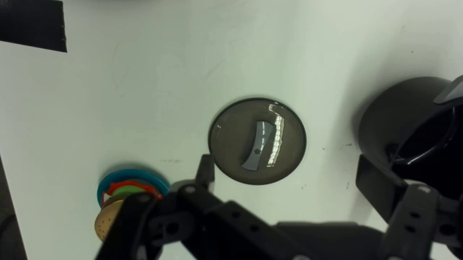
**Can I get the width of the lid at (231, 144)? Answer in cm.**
about 11.4 cm

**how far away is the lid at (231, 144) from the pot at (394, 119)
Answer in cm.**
about 16.7 cm

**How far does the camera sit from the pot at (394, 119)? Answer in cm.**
about 22.7 cm

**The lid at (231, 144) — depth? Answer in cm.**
about 31.5 cm

